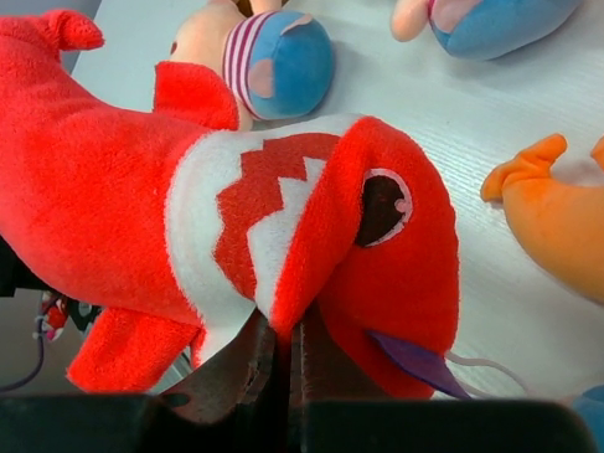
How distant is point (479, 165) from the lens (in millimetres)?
337

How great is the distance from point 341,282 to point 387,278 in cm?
1.4

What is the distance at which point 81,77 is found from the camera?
76.3 centimetres

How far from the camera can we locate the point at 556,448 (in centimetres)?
3.1

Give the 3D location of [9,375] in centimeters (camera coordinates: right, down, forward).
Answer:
(-44.3, 22.5, 73.2)

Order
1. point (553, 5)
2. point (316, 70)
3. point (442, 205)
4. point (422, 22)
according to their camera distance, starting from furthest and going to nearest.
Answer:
1. point (316, 70)
2. point (422, 22)
3. point (553, 5)
4. point (442, 205)

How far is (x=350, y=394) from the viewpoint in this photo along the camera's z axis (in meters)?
0.075

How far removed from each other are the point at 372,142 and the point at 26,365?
737 millimetres

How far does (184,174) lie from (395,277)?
0.066m

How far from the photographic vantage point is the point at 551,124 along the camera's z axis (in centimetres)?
31.1

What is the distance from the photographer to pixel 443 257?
14.5cm

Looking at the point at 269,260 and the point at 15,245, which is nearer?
the point at 269,260

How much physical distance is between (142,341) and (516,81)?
0.295m

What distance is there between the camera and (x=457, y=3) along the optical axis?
0.954 ft

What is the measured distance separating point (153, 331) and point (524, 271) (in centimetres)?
23.7

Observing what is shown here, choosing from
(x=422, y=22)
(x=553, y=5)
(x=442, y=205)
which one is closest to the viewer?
(x=442, y=205)

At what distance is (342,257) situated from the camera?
131mm

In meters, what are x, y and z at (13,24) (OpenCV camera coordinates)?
(-0.102, -0.072, 0.175)

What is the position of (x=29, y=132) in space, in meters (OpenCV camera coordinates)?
(-0.083, -0.029, 0.150)

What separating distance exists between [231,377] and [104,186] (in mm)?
84

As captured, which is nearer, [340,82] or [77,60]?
[340,82]

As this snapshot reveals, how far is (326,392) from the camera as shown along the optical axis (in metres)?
0.075

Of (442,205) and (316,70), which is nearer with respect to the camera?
(442,205)
